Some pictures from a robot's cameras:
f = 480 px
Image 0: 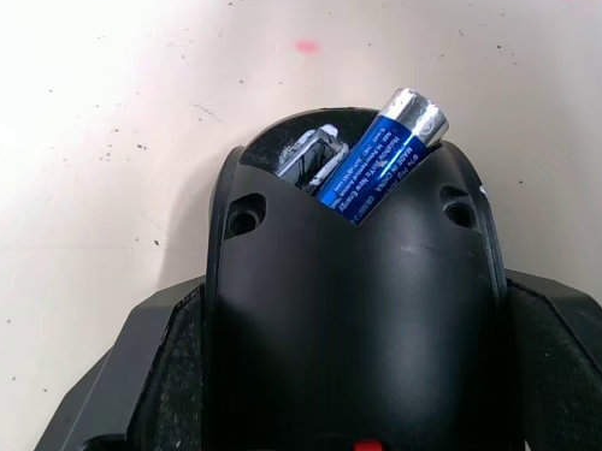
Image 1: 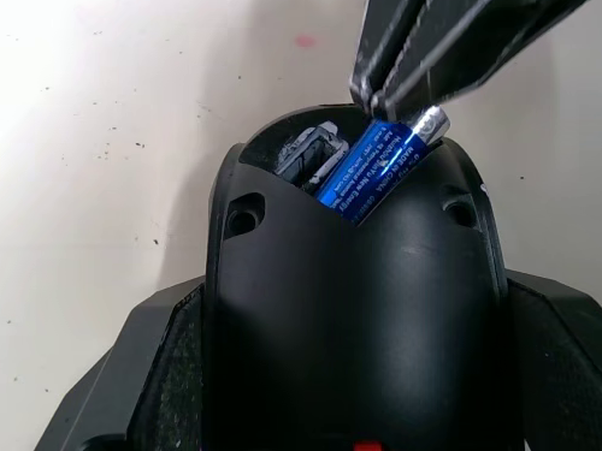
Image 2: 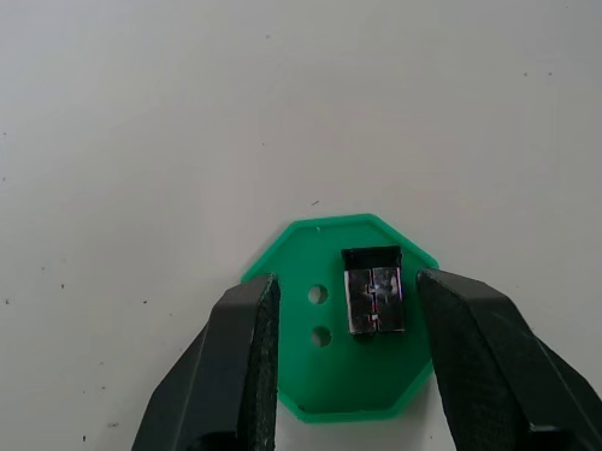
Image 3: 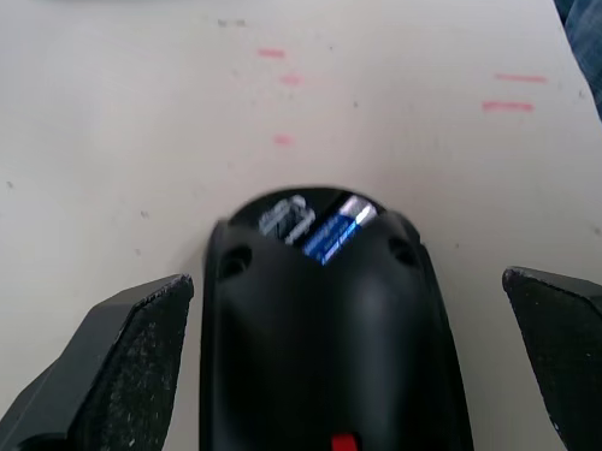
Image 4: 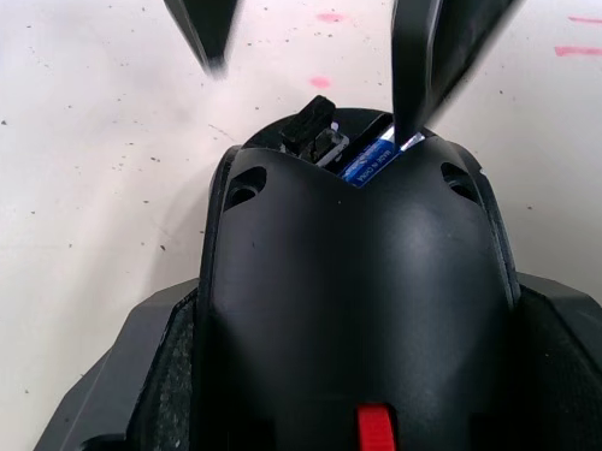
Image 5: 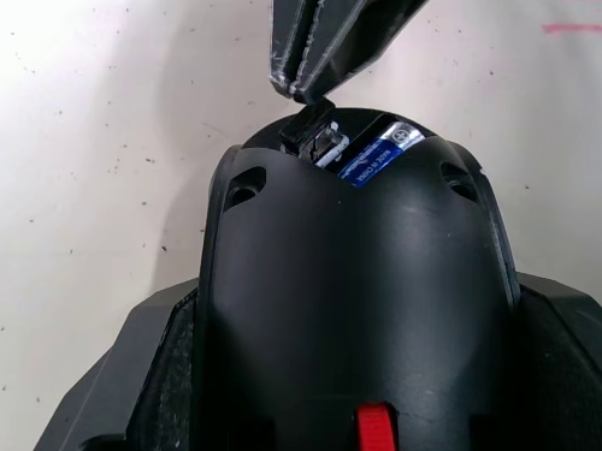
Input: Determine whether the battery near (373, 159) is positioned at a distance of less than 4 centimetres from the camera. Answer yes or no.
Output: No
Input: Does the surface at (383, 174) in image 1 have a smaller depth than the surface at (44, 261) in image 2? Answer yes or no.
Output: Yes
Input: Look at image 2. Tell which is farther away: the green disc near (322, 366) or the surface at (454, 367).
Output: The green disc near (322, 366)
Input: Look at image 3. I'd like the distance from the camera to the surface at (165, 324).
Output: 8.7 centimetres
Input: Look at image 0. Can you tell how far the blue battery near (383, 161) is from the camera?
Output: 9.0 centimetres
